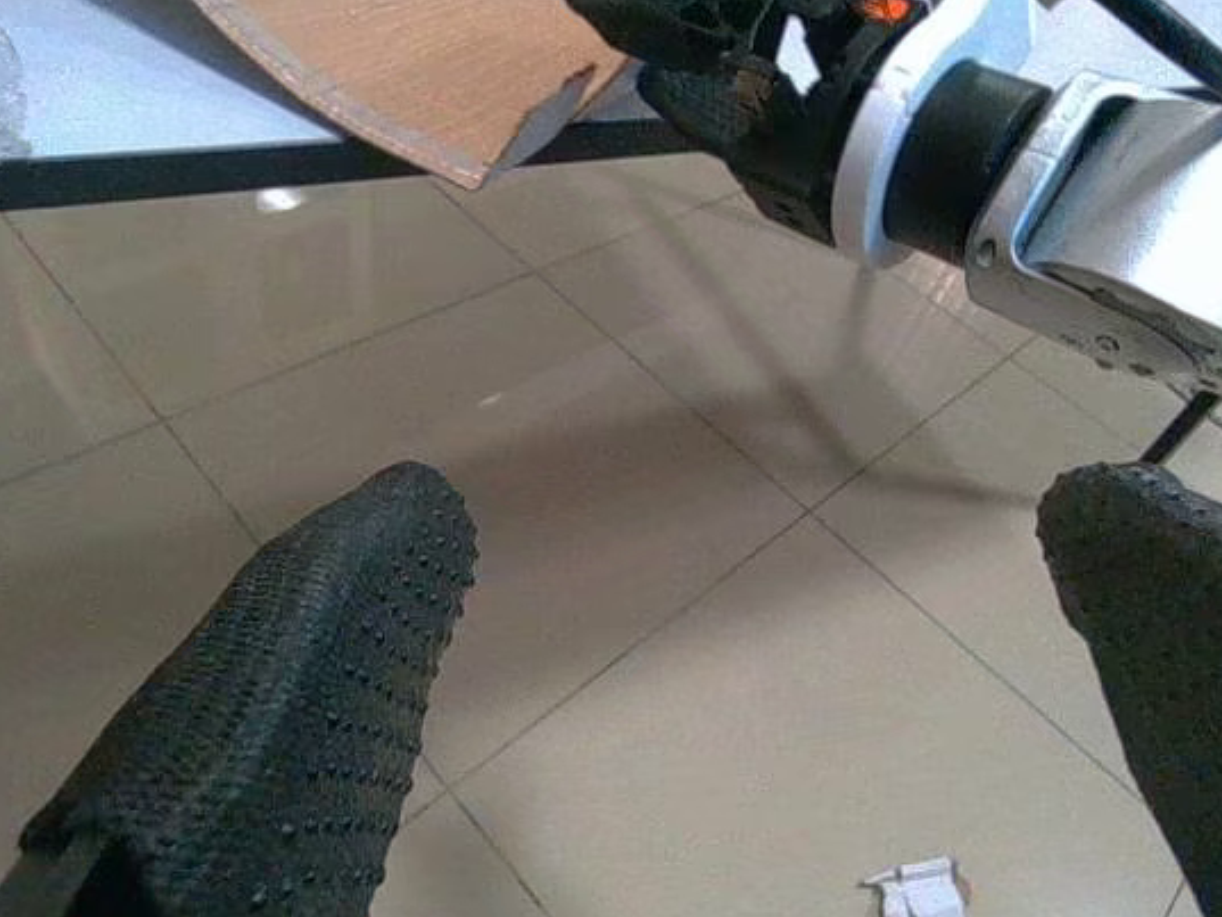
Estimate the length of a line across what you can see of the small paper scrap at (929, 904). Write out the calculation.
Actual size ≈ 7.5 cm
Edges: (880, 914), (963, 898)
Apparent size = √((963 − 880)² + (914 − 898)²) = 85 px
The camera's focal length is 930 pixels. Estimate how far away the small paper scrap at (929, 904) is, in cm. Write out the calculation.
Distance from the camera = focal length × actual size / apparent size = 930 × 7.5 / 85 = 82.1 cm
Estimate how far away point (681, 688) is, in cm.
87.5
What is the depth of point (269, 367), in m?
0.989
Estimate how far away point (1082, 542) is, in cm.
9.4
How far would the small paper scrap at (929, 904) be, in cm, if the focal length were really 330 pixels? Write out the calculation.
Distance from the camera = focal length × actual size / apparent size = 330 × 7.5 / 85 = 29.1 cm
